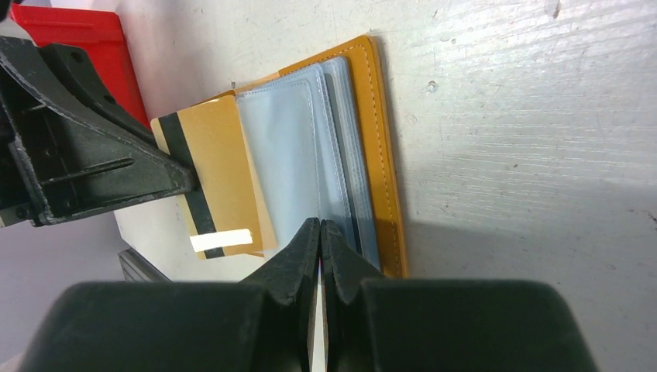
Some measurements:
1. In this picture, how far from the camera is point (555, 236), in mm? Format: JSON
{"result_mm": 98}
2. Is point (91, 98) more distant from the camera than 100 millimetres? Format: JSON
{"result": true}
3. For this photo, is point (259, 124) or point (345, 203) closer to the camera? Format: JSON
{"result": "point (345, 203)"}
